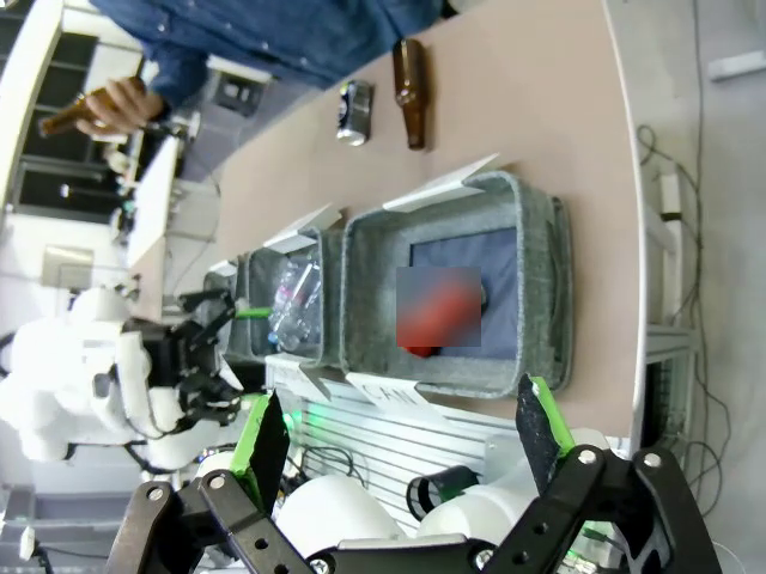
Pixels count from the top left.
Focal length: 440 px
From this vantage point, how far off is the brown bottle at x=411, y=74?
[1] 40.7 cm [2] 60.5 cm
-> 2
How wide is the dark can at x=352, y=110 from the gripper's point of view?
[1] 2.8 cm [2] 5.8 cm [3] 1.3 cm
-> 2
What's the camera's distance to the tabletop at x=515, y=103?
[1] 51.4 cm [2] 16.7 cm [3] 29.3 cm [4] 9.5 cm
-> 1
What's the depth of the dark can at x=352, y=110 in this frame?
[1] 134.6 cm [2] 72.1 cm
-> 2
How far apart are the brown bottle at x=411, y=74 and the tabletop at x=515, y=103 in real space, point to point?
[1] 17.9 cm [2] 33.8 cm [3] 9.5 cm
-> 1
